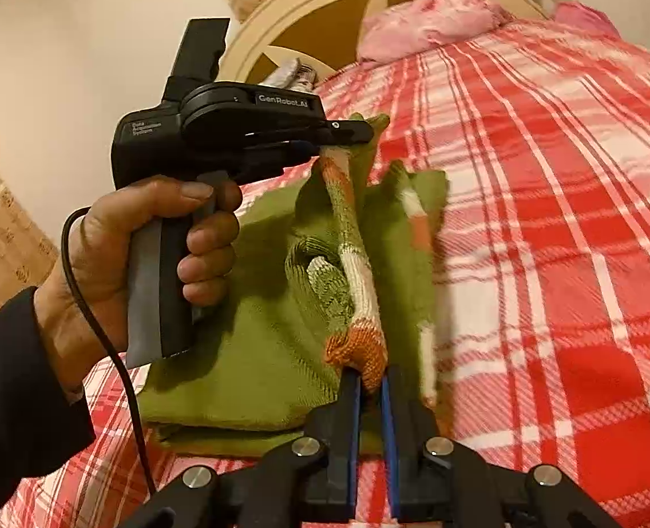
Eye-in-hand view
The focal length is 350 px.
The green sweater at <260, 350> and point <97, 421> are 31 cm apart.
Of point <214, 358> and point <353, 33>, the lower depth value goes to point <214, 358>.
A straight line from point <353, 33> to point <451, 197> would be 152 cm long.
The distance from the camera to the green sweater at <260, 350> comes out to 18 cm.
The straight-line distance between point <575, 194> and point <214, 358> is 27 cm.
